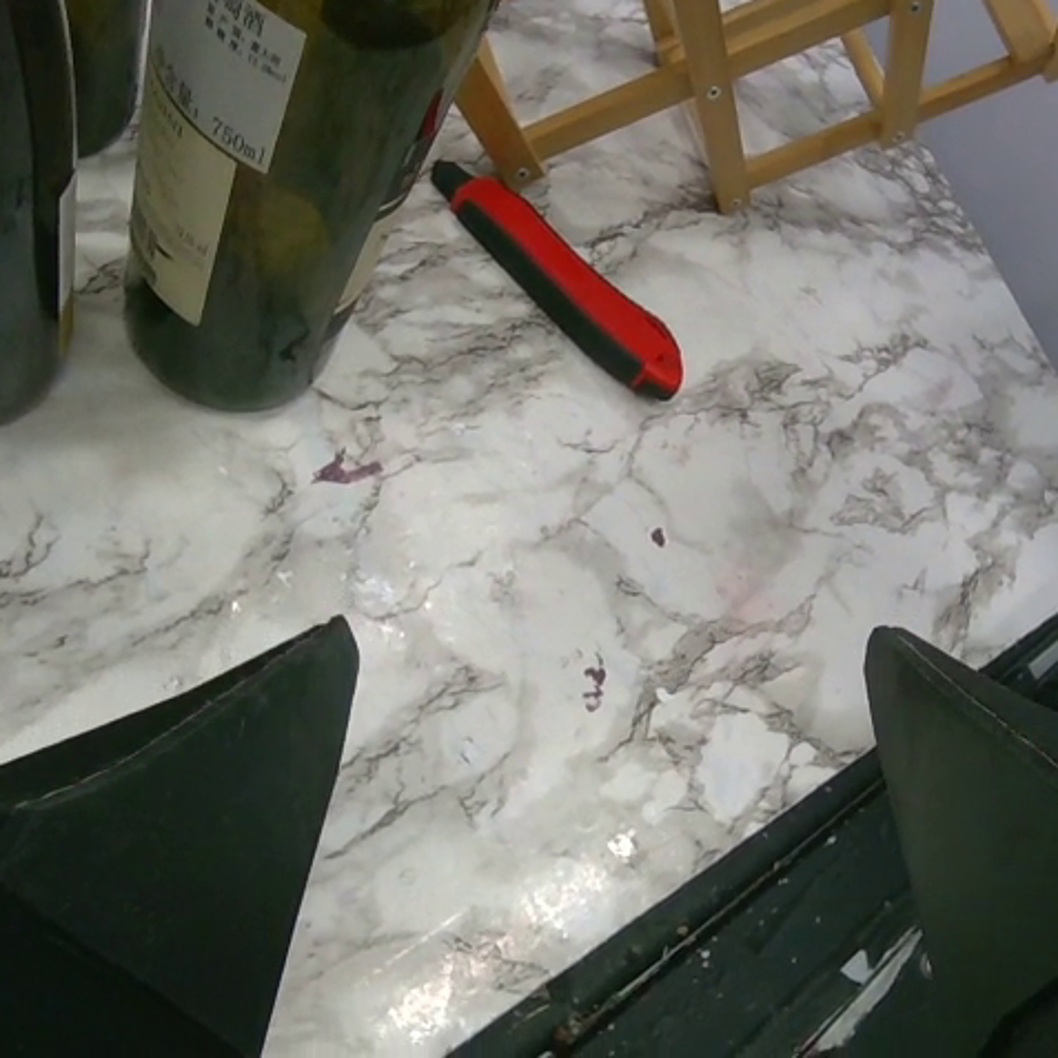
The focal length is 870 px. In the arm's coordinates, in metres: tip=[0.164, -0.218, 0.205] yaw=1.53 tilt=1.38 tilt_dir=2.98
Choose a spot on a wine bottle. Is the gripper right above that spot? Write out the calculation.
Wine bottle: pixel (105, 116)
Where the gripper would land: (330, 813)
Gap right in the picture ≈ -0.131 m
Gap up in the picture ≈ 0.241 m
Picture right, in the arm's axes = (cos(yaw), sin(yaw)) = (cos(1.53), sin(1.53)) = (0.041, 0.999)
Picture up, in the arm's axes = (-sin(yaw), cos(yaw)) = (-0.999, 0.041)
Move = gap right × picture right + gap up × picture up = -0.131 × (0.041, 0.999) + 0.241 × (-0.999, 0.041) = (-0.246, -0.121) m
Target = tip + move = (0.164, -0.218) + (-0.246, -0.121) = (-0.082, -0.339) m
Distance to move = √((-0.246)² + (-0.121)²) = 0.274 m
Lined up (within 0.02 m)? 0.274 ≥ 0.02, so no
